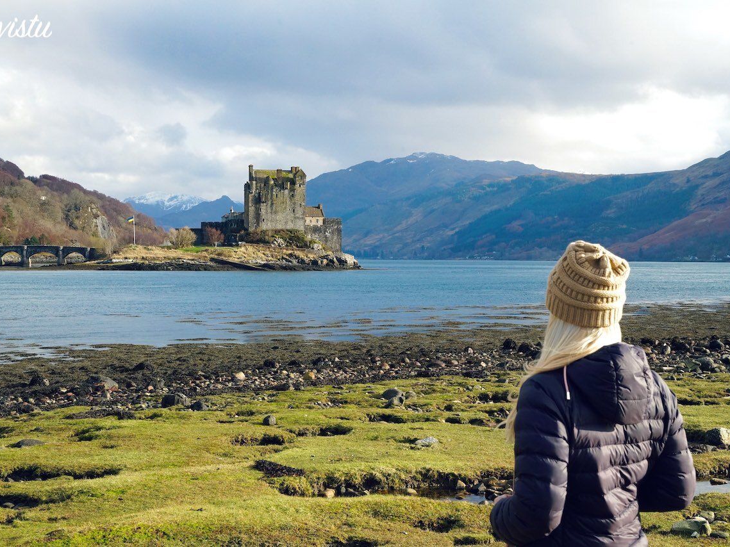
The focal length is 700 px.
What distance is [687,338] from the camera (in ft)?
99.7

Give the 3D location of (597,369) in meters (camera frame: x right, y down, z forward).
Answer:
(1.23, 0.51, 3.70)

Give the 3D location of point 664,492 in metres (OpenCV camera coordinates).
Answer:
(1.74, 1.28, 4.06)

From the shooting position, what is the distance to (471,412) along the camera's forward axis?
14.1 metres

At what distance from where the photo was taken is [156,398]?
666 inches

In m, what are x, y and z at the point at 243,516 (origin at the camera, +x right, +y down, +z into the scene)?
(-1.35, 2.70, 7.72)

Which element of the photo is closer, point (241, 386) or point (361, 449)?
point (361, 449)

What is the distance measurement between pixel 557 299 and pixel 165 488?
6.56 metres

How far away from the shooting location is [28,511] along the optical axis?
8.06 m

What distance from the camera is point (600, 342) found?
3.92m

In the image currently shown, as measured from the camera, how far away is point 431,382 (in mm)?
18843

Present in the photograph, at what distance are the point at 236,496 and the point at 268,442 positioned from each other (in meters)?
3.27

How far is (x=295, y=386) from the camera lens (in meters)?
19.3

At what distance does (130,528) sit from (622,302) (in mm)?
5686

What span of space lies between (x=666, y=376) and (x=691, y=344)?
10175mm

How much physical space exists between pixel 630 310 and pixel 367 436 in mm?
41426

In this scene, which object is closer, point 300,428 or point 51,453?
point 51,453

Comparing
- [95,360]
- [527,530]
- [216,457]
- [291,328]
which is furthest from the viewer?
[291,328]

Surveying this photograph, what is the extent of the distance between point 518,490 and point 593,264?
1.30 m

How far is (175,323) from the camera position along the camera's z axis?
4069 cm

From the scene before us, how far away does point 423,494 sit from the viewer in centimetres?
934

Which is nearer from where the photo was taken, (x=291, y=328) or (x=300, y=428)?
(x=300, y=428)

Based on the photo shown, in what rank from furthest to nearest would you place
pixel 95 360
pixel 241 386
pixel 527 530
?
pixel 95 360 → pixel 241 386 → pixel 527 530
